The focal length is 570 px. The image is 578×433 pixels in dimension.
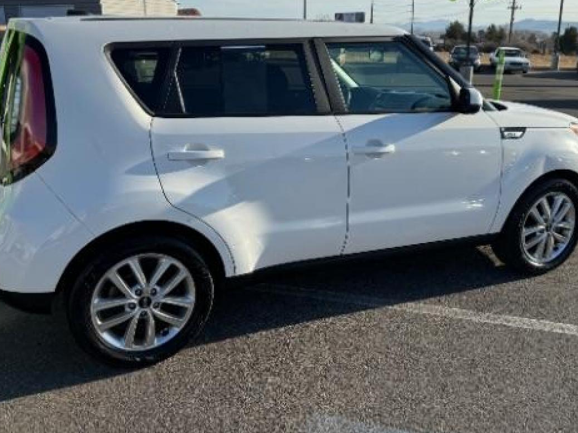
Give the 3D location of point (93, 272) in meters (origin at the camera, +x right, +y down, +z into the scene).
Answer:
(-0.95, 0.27, 2.77)

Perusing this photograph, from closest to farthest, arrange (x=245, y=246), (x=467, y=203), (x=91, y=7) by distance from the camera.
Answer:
(x=245, y=246) → (x=467, y=203) → (x=91, y=7)

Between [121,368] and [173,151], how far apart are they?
1.16 meters

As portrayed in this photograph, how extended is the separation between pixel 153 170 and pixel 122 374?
1.07 metres

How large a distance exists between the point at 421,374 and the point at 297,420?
73 cm

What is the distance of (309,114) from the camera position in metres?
3.14

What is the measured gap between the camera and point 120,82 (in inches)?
108

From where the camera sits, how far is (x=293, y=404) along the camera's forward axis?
2.73 metres

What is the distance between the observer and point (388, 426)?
8.50 ft

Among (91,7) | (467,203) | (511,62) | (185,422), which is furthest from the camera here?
(91,7)

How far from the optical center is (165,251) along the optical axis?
9.51ft

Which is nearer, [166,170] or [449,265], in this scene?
[166,170]

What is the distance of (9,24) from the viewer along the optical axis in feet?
10.4

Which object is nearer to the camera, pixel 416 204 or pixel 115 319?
pixel 115 319

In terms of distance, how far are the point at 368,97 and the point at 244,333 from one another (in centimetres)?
160

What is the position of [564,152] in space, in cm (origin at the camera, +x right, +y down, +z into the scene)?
(189, -44, 390)

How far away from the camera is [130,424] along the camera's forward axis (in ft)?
8.49

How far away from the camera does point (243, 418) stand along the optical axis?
2633 millimetres

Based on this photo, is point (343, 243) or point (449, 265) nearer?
point (343, 243)

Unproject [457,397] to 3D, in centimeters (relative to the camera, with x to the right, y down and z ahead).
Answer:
(81, 87, 278)

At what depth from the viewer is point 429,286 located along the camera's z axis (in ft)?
12.9

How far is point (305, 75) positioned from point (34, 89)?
1.41 metres

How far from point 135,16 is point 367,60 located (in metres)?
1.42
